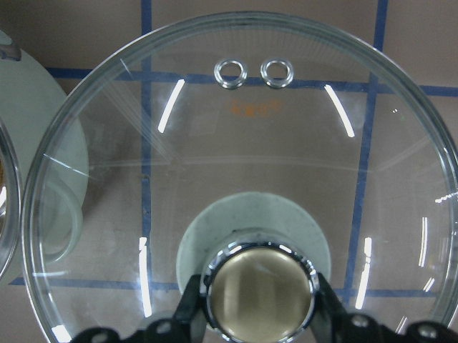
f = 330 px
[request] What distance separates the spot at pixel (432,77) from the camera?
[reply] 34.7 centimetres
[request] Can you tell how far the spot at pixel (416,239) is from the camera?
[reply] 35.1 centimetres
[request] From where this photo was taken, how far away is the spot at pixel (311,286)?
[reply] 12.8 centimetres
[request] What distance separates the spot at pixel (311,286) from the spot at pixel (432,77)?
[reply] 31.8 centimetres
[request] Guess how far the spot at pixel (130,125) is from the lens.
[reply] 34.2 centimetres
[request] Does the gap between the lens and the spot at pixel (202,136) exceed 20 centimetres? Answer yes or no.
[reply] Yes
